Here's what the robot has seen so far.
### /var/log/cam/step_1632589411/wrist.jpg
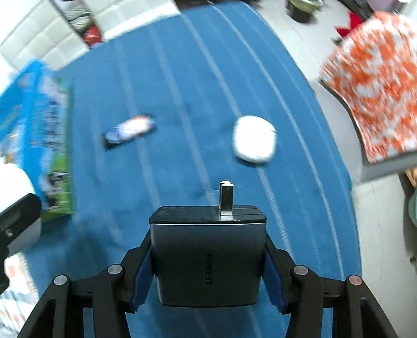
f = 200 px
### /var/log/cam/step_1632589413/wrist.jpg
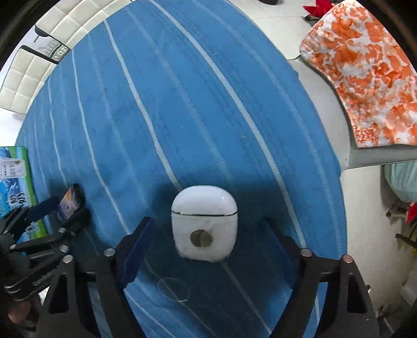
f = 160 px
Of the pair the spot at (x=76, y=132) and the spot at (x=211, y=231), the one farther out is the spot at (x=76, y=132).
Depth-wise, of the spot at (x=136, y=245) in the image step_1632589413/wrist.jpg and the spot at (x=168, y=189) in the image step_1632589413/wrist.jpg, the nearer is the spot at (x=136, y=245) in the image step_1632589413/wrist.jpg.
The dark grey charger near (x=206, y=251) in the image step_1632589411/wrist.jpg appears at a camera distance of 3.5 inches.
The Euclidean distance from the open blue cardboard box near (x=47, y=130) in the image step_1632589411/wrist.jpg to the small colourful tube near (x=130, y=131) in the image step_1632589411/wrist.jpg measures 5.5 inches.
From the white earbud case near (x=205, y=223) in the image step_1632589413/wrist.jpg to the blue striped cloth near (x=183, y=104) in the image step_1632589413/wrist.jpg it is 3.2 inches.
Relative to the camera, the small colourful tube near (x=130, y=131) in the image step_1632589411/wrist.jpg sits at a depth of 10.2 inches.
